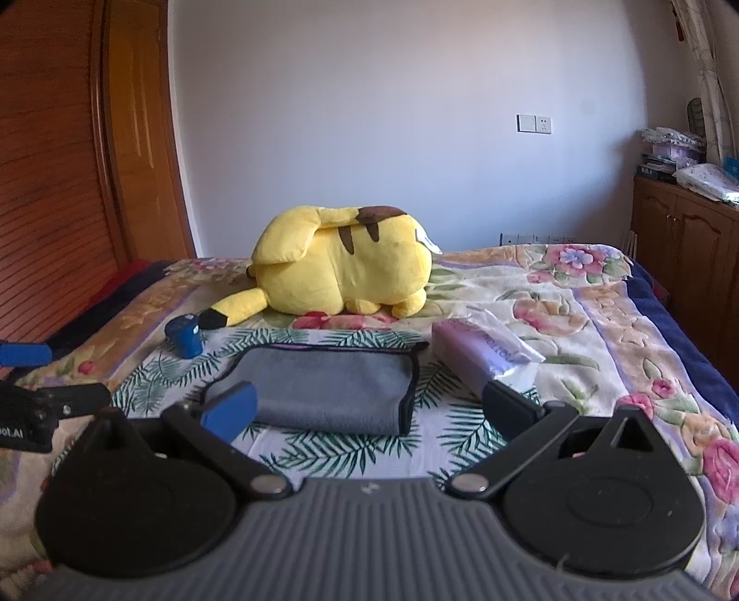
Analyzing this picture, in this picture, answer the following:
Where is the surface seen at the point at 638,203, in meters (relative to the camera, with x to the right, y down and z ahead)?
(1.328, -0.500, 1.263)

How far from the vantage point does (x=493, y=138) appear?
137.1 cm

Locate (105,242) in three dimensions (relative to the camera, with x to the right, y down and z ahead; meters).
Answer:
(-0.779, -0.181, 0.765)

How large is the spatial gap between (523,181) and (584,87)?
0.608 m

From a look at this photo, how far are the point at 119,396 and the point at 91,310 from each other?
1.284 ft

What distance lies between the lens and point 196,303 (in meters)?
0.778

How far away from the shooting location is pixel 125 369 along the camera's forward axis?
542mm

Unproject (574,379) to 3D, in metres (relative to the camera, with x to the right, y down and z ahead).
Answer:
(0.315, 0.118, 0.457)

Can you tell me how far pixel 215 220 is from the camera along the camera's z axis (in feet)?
5.971

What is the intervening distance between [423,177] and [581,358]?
1.243 m

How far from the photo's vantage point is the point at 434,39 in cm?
120.2

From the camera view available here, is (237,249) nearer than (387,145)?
No

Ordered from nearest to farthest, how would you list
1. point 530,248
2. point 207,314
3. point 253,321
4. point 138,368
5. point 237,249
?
1. point 138,368
2. point 207,314
3. point 253,321
4. point 530,248
5. point 237,249

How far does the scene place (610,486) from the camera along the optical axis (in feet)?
0.153

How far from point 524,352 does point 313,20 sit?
5.681 feet

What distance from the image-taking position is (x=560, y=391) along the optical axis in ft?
1.433

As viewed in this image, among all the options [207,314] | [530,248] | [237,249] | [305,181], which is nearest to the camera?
[207,314]

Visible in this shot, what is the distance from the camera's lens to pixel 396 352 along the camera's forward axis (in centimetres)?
53.0

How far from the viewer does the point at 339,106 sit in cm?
143.0

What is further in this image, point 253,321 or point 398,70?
point 398,70

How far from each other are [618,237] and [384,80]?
55.22 inches

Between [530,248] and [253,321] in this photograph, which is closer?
[253,321]

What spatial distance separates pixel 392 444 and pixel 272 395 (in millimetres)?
179
